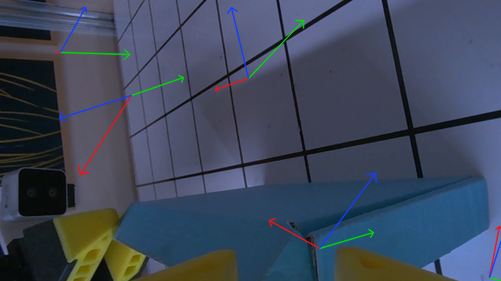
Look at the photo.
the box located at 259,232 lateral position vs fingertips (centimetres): 0.8 to the left
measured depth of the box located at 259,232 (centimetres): 11.6
